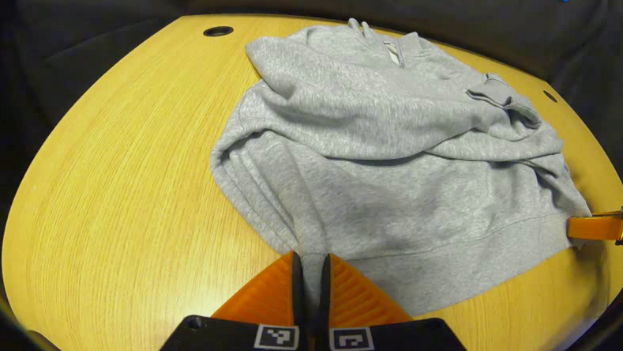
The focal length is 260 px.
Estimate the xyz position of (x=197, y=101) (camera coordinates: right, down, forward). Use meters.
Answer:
(-0.122, -0.086, 0.237)

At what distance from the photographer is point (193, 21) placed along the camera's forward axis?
38.4 centimetres

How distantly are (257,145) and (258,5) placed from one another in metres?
0.42

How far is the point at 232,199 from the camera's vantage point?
6.78 inches

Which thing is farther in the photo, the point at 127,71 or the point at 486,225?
the point at 127,71

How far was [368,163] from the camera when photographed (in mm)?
199

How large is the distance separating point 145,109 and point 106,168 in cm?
8.9

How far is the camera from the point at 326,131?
7.81 inches

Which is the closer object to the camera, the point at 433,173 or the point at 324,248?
the point at 324,248

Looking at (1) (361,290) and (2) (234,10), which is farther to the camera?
(2) (234,10)

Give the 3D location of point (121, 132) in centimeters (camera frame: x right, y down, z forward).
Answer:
(-19.2, -4.4, 19.9)

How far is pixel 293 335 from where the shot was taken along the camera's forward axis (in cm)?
6.7

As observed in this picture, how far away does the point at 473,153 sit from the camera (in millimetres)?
204

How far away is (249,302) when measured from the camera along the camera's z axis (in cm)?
9.3

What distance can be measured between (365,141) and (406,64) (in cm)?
22.1

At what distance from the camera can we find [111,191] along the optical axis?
6.40 inches

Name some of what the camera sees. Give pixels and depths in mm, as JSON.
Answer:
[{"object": "wooden tabletop", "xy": [127, 198], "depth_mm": 163}, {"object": "grey sweatshirt", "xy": [395, 167], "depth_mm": 199}]

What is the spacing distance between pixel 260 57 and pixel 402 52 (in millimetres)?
232
